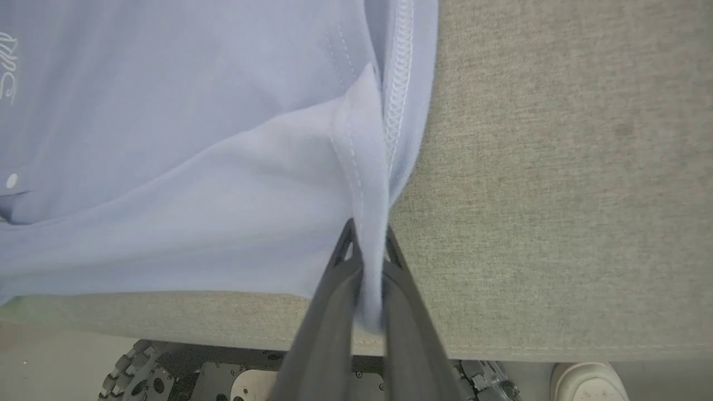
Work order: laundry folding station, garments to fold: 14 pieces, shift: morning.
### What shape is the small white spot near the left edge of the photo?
Round

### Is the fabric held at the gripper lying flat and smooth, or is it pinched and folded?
Pinched and folded

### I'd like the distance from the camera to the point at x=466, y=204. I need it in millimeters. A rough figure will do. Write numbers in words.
One hundred eighteen millimetres

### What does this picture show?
A dark gripper is pinching the edge of a light blue garment that lies on a greyish-beige cloth-covered surface.

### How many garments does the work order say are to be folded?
The work order says 14 pieces are to be folded.

